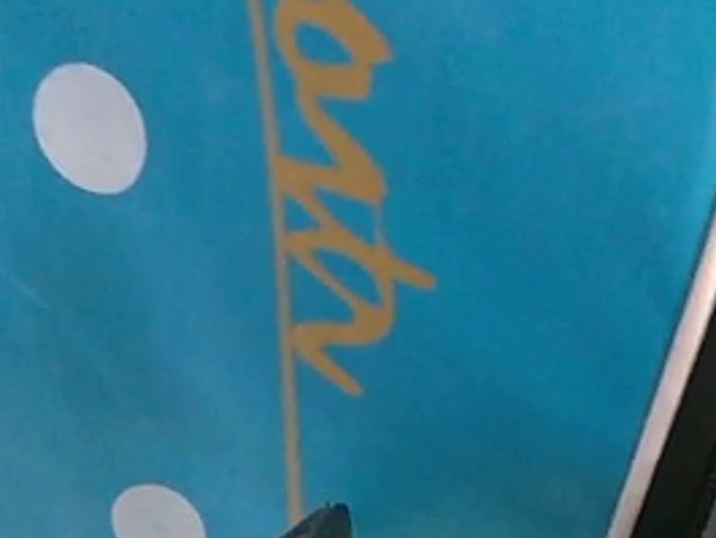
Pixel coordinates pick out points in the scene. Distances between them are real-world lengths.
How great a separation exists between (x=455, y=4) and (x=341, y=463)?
67mm

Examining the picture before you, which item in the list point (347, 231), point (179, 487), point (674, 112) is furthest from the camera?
point (179, 487)

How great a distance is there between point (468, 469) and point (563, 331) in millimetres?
26

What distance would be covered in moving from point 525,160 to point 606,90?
13 mm

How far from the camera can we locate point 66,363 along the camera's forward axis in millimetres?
171

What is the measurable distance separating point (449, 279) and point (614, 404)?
0.027 meters

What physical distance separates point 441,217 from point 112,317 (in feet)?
0.182

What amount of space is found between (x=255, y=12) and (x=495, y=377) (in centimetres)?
5.5

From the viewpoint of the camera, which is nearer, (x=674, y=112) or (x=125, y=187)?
(x=674, y=112)

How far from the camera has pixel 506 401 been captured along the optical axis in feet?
0.460

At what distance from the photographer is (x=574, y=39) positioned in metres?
0.122

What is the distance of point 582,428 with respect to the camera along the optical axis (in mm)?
137

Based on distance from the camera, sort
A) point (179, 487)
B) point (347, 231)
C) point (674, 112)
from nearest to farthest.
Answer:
1. point (674, 112)
2. point (347, 231)
3. point (179, 487)

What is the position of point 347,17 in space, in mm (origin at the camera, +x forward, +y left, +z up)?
(134, 1, 30)

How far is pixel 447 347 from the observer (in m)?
0.142

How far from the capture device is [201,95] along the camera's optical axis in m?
0.146

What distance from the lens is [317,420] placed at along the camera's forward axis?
0.154m

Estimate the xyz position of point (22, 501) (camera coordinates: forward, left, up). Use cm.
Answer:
(18.4, 5.5, -3.9)

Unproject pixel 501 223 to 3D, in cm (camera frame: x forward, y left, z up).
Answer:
(13.3, -1.8, 0.6)

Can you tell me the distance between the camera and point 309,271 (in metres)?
0.147

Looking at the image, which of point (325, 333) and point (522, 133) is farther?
point (325, 333)

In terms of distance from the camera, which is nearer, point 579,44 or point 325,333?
point 579,44

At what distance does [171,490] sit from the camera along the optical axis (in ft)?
0.559
